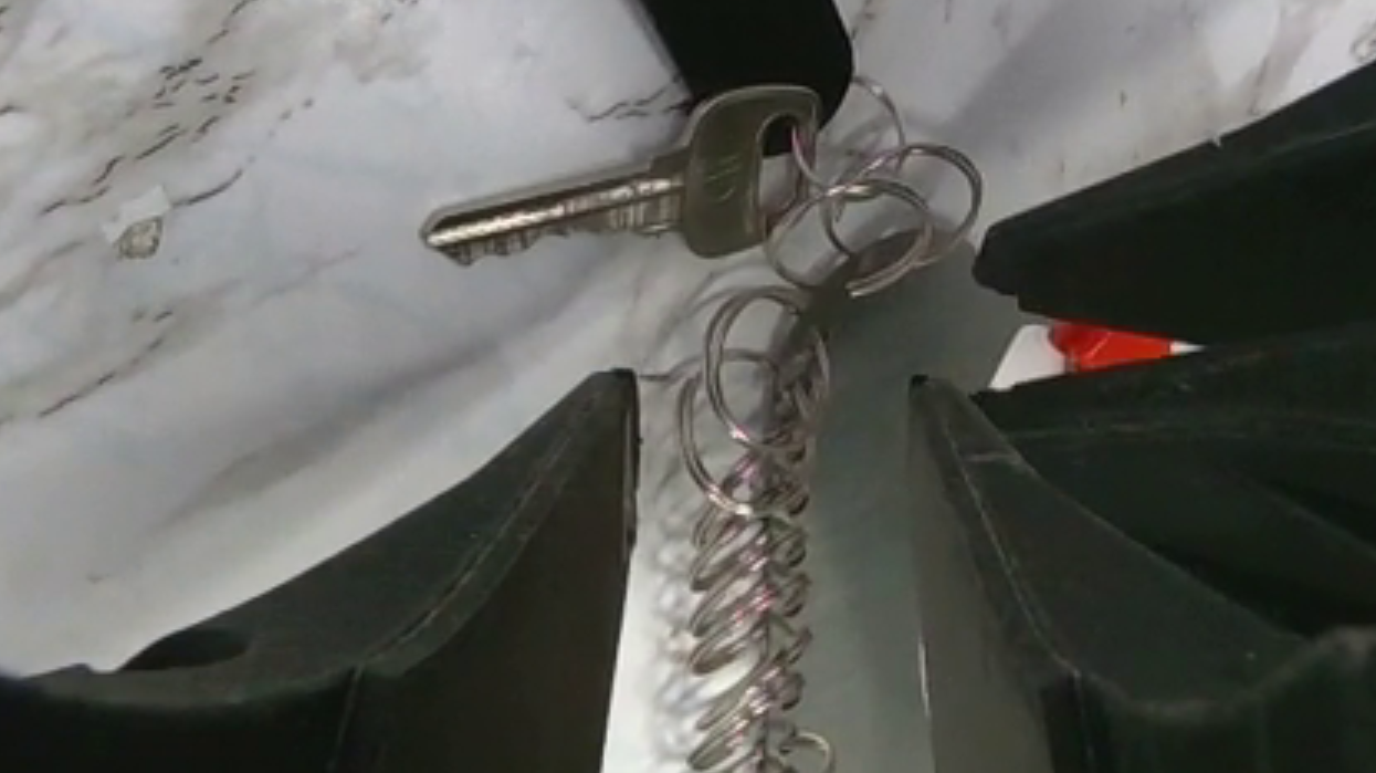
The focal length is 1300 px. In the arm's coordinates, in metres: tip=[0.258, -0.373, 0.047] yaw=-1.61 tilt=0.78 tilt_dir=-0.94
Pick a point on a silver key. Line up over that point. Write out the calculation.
Silver key: at (701, 190)
Spot straight below the gripper: (633, 309)
Gap right in the image ≈ 0.009 m
Gap up in the image ≈ 0.015 m
Image right, in the arm's axes = (cos(yaw), sin(yaw)) = (cos(-1.61), sin(-1.61)) = (-0.039, -0.999)
Image up, in the arm's axes = (-sin(yaw), cos(yaw)) = (0.999, -0.039)
Move = gap right * image right + gap up * image up = 0.009 * (-0.039, -0.999) + 0.015 * (0.999, -0.039) = (0.015, -0.010) m
Target = tip + move = (0.258, -0.373) + (0.015, -0.010) = (0.273, -0.383) m
Distance to move = sqrt(0.015^2 + (-0.010)^2) = 0.018 m
Lined up before the move (within 0.02 m)? 0.018 < 0.02, so yes
